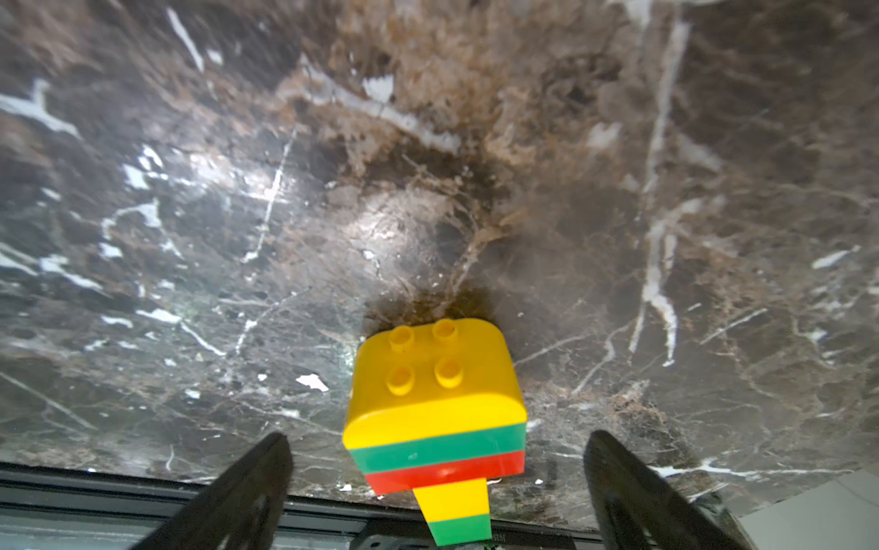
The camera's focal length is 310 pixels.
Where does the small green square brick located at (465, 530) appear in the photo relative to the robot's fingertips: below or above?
Below.

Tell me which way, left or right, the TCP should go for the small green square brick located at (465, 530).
Right.

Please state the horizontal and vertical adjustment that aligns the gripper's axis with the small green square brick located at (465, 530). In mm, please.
Right: 14 mm and down: 104 mm.

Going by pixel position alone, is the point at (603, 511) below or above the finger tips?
Below.

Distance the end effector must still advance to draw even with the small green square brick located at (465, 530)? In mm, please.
30 mm.

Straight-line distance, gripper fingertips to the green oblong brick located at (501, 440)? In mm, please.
27 mm.

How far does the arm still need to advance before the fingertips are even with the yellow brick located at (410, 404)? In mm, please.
7 mm.

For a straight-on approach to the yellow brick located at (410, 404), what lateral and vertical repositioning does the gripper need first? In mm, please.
Left: 9 mm and up: 11 mm.

